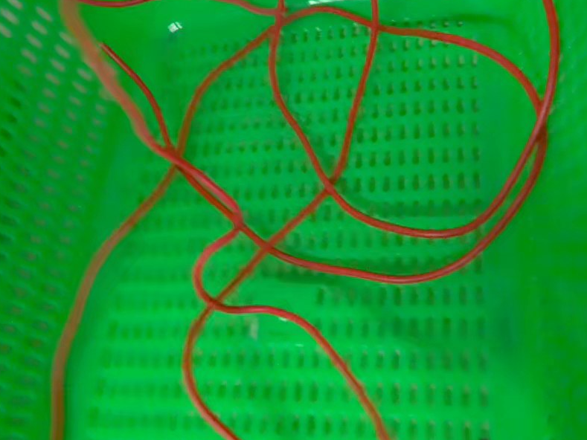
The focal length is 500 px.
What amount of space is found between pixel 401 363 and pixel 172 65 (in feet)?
0.63

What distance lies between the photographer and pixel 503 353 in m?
0.17

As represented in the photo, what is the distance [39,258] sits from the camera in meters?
0.24

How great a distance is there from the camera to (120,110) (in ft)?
0.92

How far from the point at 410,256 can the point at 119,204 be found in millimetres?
148

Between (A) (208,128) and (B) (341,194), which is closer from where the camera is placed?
(B) (341,194)

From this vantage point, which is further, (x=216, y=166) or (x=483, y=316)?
(x=216, y=166)

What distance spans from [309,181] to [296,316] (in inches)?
2.27

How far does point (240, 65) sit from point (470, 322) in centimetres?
16.9

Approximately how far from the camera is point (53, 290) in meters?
0.25

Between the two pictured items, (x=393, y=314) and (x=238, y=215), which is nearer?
(x=393, y=314)

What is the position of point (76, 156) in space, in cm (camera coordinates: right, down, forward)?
(-9.9, -2.8, 26.1)

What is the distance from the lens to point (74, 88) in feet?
0.87

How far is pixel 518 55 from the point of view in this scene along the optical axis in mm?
204

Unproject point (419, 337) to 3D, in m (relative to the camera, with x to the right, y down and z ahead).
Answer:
(0.050, 0.043, 0.190)

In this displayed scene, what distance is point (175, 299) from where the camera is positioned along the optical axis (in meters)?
0.24

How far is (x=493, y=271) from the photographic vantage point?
184mm

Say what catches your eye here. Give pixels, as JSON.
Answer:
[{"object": "red cable", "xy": [364, 124]}]
